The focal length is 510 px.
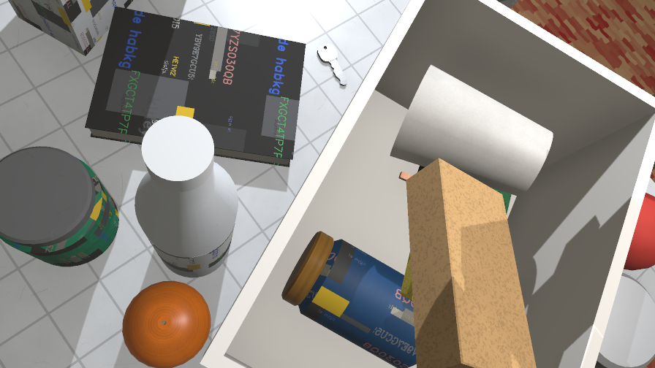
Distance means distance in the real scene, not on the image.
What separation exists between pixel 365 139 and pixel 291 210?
0.224 metres

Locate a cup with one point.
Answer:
(471, 134)

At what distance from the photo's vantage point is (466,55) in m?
0.410

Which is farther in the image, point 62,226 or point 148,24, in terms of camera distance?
point 148,24

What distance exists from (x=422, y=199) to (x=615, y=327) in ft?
0.607

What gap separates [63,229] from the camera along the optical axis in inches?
12.85

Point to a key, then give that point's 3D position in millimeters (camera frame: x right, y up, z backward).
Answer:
(331, 60), at (4, 124, -510)

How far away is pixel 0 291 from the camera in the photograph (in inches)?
15.49

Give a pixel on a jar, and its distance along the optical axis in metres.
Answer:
(354, 299), 0.381 metres

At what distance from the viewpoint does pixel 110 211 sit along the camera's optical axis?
1.268ft

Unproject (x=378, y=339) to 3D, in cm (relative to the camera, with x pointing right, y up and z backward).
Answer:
(3.8, -11.7, -38.6)

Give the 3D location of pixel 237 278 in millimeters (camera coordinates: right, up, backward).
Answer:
(-76, -80, -434)

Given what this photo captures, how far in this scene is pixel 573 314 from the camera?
1.075ft

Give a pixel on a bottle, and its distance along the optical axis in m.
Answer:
[186,198], 0.243 m

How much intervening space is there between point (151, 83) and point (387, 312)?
0.277 m

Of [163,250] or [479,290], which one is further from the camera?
[163,250]

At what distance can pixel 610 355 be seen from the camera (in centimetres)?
36.8

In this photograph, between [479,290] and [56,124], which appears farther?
[56,124]

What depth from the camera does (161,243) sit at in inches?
11.55

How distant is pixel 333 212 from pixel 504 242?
0.176 metres

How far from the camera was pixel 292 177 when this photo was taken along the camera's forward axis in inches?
18.52
